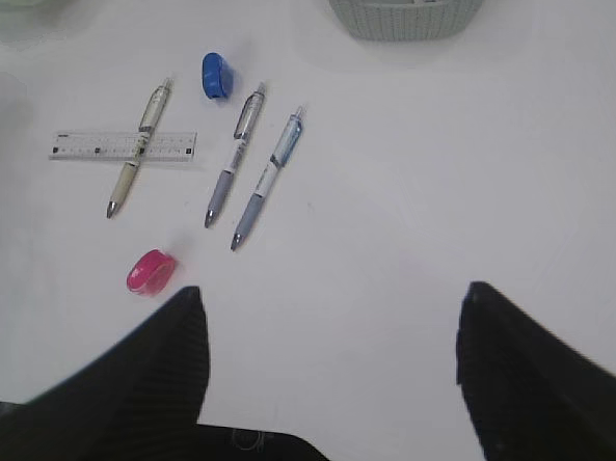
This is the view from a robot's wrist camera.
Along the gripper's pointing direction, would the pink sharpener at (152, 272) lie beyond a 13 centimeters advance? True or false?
True.
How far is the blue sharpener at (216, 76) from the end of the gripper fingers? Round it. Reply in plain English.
Straight-line range from the fingertips to the blue sharpener at (216, 76): 40 centimeters.
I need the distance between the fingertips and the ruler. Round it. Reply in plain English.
The gap between the jaw tips and the ruler is about 44 centimeters.
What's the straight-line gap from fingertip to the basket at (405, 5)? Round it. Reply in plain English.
The Euclidean distance from the gripper fingertips to the basket is 35 centimeters.
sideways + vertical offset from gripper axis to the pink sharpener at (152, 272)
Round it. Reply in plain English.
The sideways and vertical offset from the gripper's axis to the pink sharpener at (152, 272) is 15 centimeters to the left and 17 centimeters down.
